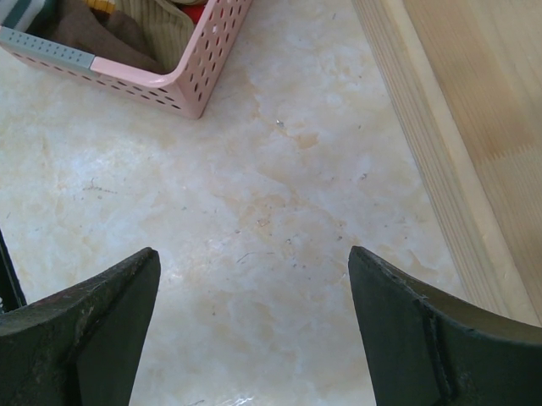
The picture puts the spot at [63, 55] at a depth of 25cm.
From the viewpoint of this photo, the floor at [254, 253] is 30cm away.
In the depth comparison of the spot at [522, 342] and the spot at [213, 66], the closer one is the spot at [522, 342].
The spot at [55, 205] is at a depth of 32cm.
